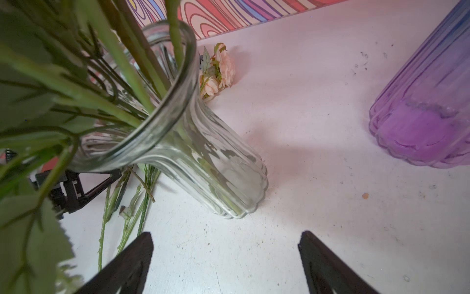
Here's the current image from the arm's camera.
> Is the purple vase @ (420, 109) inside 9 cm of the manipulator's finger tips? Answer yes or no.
No.
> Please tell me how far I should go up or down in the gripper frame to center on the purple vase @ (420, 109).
Up by 4.7 cm.
